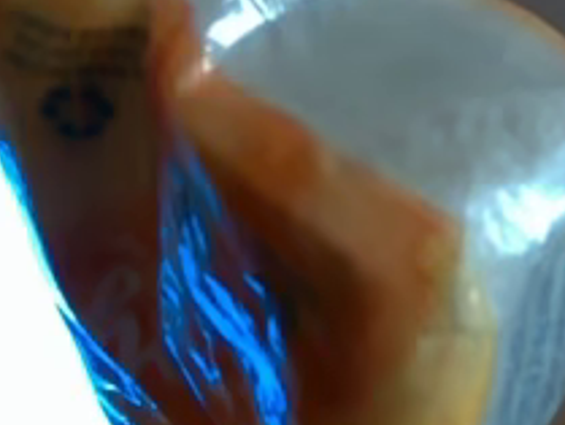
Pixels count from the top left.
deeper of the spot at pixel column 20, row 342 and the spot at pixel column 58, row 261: The spot at pixel column 20, row 342
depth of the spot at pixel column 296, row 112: 6 cm
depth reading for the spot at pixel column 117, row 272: 8 cm
